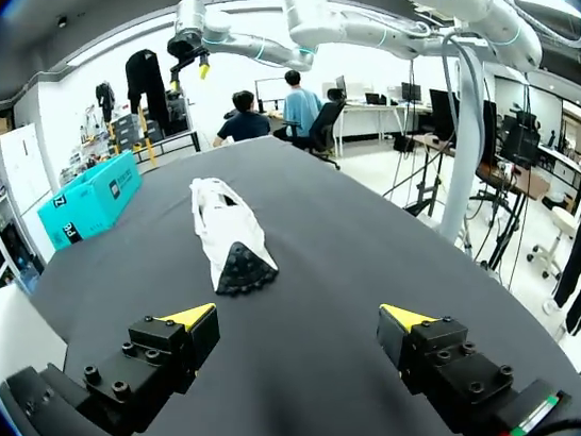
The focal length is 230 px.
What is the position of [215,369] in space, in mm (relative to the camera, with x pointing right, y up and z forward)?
(-82, -161, 191)

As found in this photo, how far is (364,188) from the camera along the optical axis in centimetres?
51.2

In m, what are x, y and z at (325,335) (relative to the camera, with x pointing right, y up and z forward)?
(0.037, -0.129, 0.220)

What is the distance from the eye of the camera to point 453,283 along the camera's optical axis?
0.803 ft

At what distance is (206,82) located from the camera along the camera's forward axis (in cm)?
265.1

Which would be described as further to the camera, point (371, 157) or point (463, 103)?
point (371, 157)

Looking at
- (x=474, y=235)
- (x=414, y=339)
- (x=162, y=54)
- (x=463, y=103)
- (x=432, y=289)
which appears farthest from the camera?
(x=162, y=54)

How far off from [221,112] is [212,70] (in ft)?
2.22

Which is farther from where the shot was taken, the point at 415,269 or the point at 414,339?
the point at 415,269

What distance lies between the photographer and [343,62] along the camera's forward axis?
3081 millimetres

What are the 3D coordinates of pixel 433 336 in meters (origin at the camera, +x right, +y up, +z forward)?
(0.050, -0.042, 0.059)

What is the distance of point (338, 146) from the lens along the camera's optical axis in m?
3.36

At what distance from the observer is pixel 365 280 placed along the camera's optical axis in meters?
0.28

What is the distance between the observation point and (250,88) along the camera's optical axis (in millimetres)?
2914

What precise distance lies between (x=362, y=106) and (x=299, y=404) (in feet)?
11.72

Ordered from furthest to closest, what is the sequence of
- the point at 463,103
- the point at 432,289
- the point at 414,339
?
the point at 463,103, the point at 432,289, the point at 414,339

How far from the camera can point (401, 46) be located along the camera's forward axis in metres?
0.48

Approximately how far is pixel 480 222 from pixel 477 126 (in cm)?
157.7

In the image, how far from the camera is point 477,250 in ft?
4.15

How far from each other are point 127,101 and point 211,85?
131.5 cm

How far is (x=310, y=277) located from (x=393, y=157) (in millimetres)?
3303

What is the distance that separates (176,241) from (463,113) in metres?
0.88

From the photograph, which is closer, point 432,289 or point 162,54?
point 432,289
